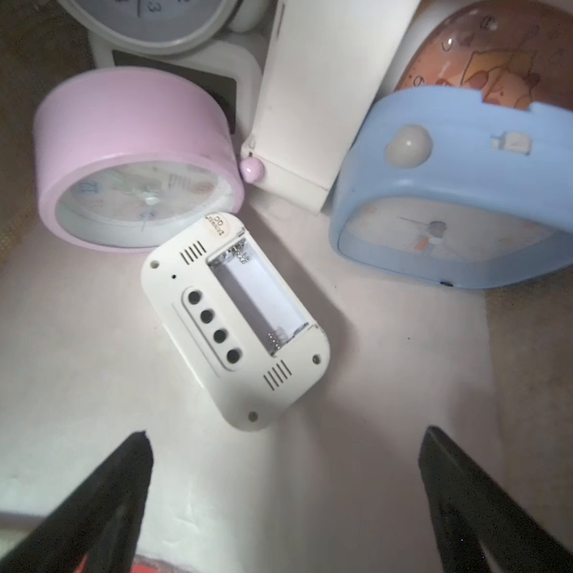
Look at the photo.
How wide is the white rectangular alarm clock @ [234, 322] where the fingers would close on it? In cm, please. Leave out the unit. 5.5
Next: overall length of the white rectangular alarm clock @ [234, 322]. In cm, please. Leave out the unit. 8.8
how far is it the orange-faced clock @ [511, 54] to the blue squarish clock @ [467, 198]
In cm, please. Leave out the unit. 6.1
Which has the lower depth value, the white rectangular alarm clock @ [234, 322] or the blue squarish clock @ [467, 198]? blue squarish clock
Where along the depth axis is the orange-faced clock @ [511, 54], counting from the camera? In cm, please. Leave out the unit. 11.7
